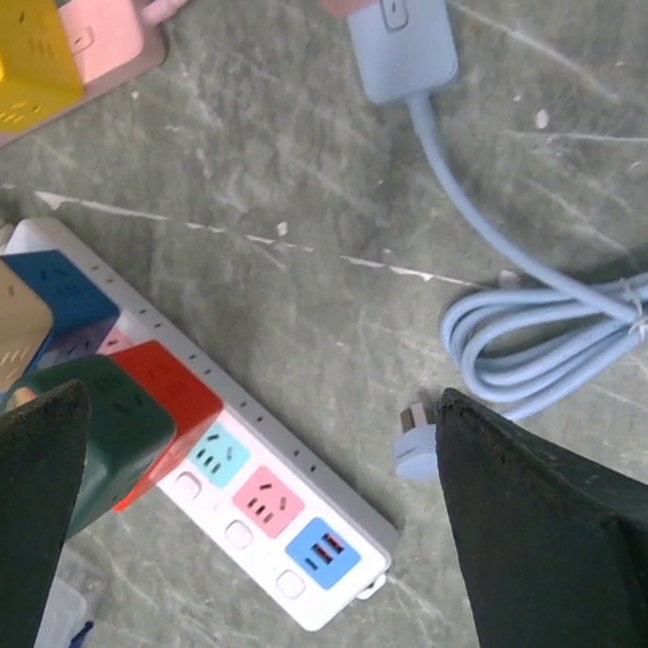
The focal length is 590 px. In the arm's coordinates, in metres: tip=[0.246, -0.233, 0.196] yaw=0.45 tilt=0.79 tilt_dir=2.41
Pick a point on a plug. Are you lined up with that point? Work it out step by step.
Plug: at (400, 27)
Going straight down, the gripper lands at: (396, 307)
Gap right in the image: about 0.003 m
Gap up in the image: about 0.133 m
Image right, in the arm's axes = (cos(yaw), sin(yaw)) = (cos(0.45), sin(0.45)) = (0.900, 0.435)
Image up, in the arm's axes = (-sin(yaw), cos(yaw)) = (-0.435, 0.900)
Move = gap right * image right + gap up * image up = 0.003 * (0.900, 0.435) + 0.133 * (-0.435, 0.900) = (-0.055, 0.121) m
Target = tip + move = (0.246, -0.233) + (-0.055, 0.121) = (0.191, -0.112) m
Distance to move = sqrt((-0.055)^2 + 0.121^2) = 0.133 m
Lined up (within 0.02 m)? 0.133 >= 0.02, so no
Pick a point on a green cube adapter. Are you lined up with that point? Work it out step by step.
Green cube adapter: at (130, 421)
Going straight down, the gripper lands at: (396, 307)
Gap right in the image: about -0.090 m
Gap up in the image: about -0.040 m
Image right, in the arm's axes = (cos(yaw), sin(yaw)) = (cos(0.45), sin(0.45)) = (0.900, 0.435)
Image up, in the arm's axes = (-sin(yaw), cos(yaw)) = (-0.435, 0.900)
Move = gap right * image right + gap up * image up = -0.090 * (0.900, 0.435) + (-0.040) * (-0.435, 0.900) = (-0.064, -0.075) m
Target = tip + move = (0.246, -0.233) + (-0.064, -0.075) = (0.182, -0.308) m
Distance to move = sqrt((-0.064)^2 + (-0.075)^2) = 0.099 m
Lined up (within 0.02 m)? 0.099 >= 0.02, so no
